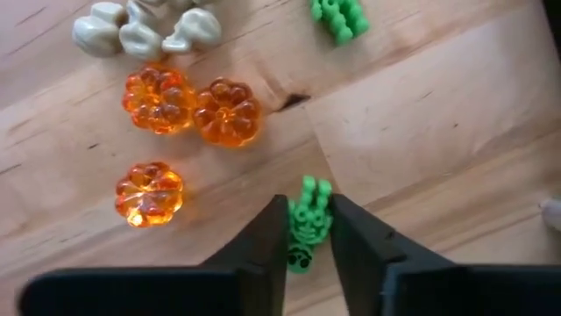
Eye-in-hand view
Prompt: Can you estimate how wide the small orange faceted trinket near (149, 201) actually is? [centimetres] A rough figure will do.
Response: 2 centimeters.

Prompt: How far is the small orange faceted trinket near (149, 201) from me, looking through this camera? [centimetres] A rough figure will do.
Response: 10 centimeters.

